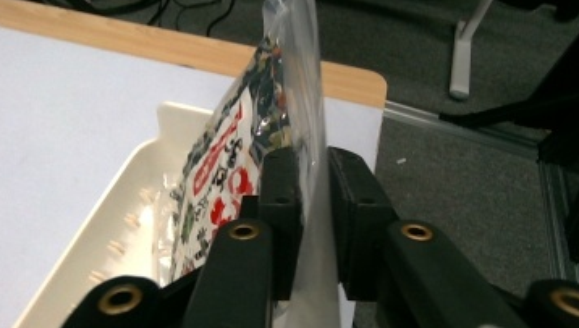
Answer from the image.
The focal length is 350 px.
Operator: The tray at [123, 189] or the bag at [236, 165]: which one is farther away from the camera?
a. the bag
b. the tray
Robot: b.
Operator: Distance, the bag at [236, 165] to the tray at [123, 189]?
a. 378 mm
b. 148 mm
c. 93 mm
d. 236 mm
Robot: b.
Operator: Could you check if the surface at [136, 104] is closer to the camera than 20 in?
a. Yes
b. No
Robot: a.
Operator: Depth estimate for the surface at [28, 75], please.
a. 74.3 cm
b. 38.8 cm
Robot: b.
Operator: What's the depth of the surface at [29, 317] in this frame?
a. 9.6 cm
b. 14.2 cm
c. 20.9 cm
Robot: c.
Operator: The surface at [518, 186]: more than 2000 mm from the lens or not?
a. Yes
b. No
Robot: b.
